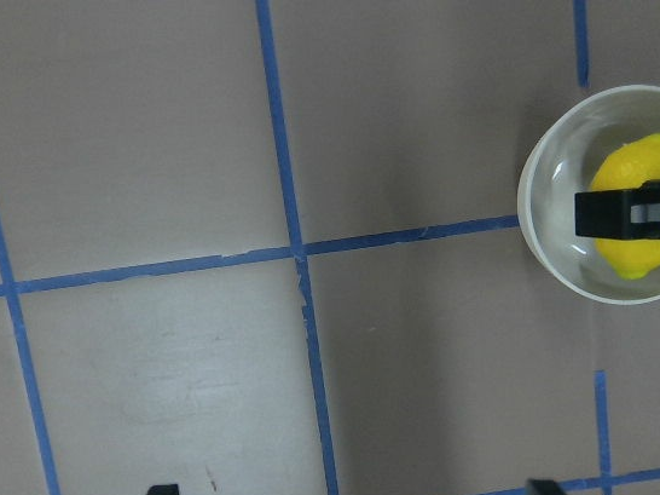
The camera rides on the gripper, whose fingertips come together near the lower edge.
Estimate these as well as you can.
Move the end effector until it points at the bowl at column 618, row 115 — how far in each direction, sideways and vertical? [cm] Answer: Right by 23 cm, up by 16 cm.
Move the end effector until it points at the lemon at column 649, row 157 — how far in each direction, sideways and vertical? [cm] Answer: Right by 23 cm, up by 13 cm.
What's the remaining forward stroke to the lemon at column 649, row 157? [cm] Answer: 25 cm.
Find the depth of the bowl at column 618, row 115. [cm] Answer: 43 cm.
